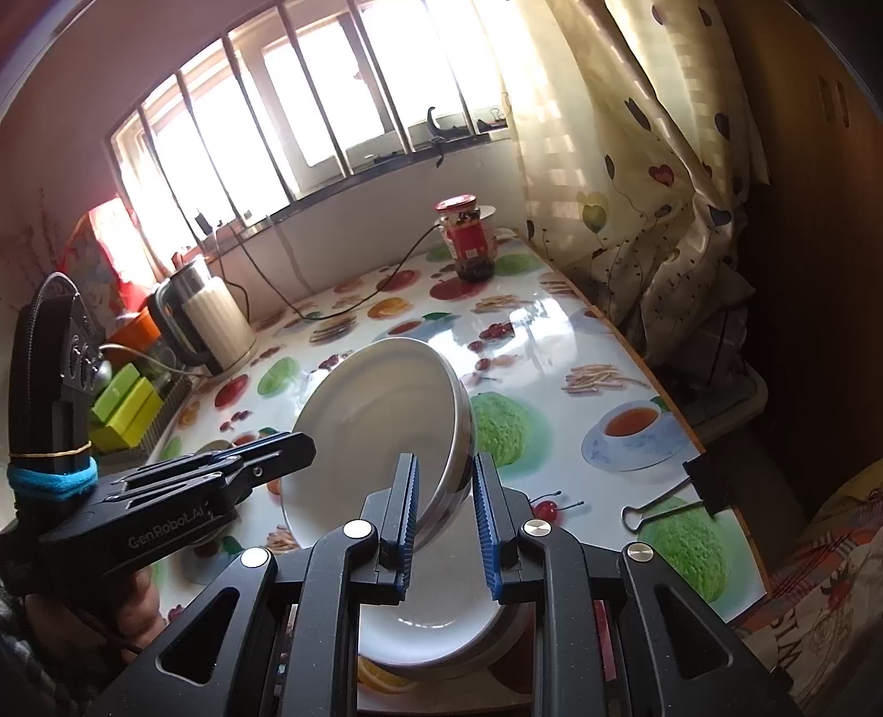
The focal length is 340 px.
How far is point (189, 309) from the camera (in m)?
0.495
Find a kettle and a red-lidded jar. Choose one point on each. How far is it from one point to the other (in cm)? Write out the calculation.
Kettle: at (194, 312), depth ≈ 50.2 cm
Red-lidded jar: at (467, 240), depth ≈ 49.3 cm
Gap across the image ≈ 50.7 cm
Depth gap = 50.2 − 49.3 = 0.9 cm
Total distance = √(gap across the image² + depth gap²) = √(50.7² + 0.9²) = 50.7 cm
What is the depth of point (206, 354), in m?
0.538
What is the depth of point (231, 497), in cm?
10.6
